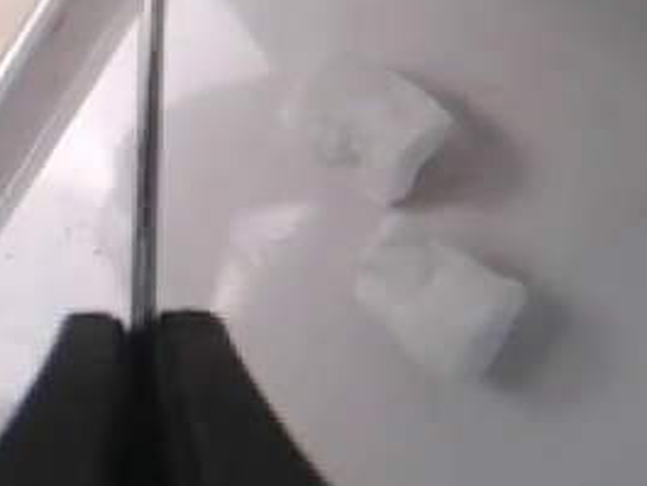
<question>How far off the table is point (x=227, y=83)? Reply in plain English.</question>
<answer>Relative to the table, the height of point (x=227, y=83) is 0.0 cm.</answer>
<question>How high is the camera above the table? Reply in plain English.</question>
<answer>The lens's height over the table is 22.8 cm.</answer>
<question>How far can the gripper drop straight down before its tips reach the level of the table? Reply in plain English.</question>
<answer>To bring its tips level with the table, the hand must descend 11.9 cm.</answer>
